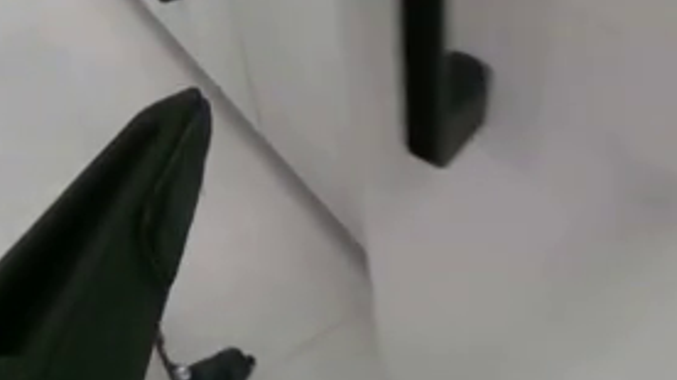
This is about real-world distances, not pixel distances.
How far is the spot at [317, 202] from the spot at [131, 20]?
About 42 cm
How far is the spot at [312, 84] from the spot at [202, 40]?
About 27 cm
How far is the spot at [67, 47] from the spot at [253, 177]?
About 37 cm
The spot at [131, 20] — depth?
About 112 cm
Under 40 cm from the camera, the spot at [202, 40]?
No
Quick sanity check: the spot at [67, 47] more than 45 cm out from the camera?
Yes
